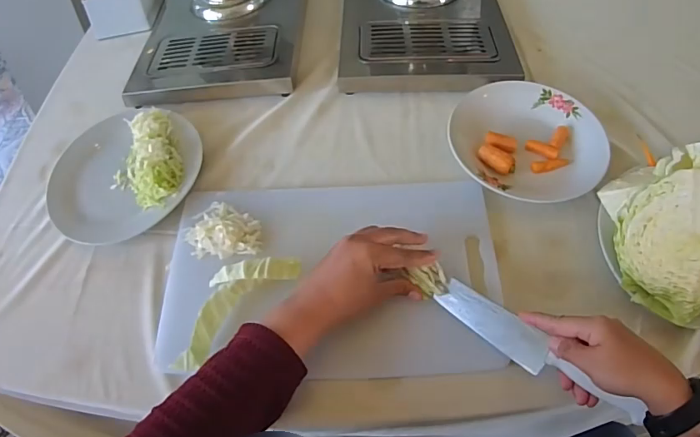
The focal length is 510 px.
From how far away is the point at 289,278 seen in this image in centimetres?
51.0

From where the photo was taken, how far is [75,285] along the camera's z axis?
21.38 inches

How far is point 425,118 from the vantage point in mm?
667

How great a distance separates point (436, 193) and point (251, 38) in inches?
15.00

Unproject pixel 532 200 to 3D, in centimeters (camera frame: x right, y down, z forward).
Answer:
(20.8, -1.8, 55.9)

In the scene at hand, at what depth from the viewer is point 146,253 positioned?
0.563 metres

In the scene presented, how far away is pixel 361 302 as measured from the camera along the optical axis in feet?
1.534

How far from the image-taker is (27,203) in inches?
24.80

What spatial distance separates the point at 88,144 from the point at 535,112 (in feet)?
1.983

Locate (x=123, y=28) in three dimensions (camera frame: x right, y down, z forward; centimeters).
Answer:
(-41.9, -33.9, 82.7)

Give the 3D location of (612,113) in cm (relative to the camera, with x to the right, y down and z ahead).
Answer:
(37.8, -14.4, 65.8)

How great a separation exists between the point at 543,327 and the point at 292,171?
348 mm

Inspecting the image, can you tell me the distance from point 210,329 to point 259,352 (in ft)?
0.307

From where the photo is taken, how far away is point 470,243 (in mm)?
541

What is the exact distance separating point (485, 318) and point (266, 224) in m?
0.259

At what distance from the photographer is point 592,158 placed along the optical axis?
57.7cm

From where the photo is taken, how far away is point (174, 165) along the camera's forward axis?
0.613 metres

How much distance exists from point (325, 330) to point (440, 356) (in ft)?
0.368
